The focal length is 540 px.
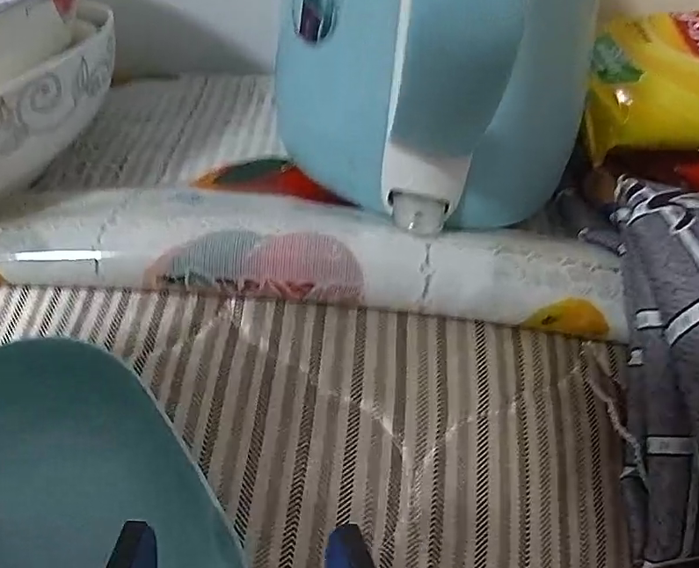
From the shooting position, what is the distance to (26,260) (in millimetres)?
191

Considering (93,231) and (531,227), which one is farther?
(531,227)

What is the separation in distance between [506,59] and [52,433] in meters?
0.17

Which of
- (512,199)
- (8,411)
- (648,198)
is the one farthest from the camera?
(512,199)

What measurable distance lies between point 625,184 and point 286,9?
0.505 ft

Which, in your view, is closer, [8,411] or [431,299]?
[8,411]

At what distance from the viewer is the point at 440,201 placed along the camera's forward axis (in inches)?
8.32

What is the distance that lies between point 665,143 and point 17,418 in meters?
0.31

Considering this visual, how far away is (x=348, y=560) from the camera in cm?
9.4

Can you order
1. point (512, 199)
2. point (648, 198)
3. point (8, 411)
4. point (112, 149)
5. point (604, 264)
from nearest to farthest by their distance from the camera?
point (8, 411) → point (648, 198) → point (604, 264) → point (512, 199) → point (112, 149)

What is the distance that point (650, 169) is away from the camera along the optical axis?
254mm

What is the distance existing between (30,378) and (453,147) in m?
0.16

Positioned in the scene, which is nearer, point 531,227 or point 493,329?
point 493,329

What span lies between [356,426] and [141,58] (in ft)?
0.95

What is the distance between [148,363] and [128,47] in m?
0.25

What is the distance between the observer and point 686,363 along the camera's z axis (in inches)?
6.00

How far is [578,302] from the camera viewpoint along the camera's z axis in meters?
0.20

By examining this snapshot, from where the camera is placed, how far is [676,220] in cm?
16.8

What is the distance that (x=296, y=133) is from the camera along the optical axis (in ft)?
0.79

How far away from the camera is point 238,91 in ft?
1.04

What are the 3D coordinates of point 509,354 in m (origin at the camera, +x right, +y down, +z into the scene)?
(0.063, 0.025, 0.206)

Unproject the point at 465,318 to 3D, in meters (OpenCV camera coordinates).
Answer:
(0.045, 0.012, 0.206)

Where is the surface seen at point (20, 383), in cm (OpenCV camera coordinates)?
(-10.7, 2.9, 15.2)
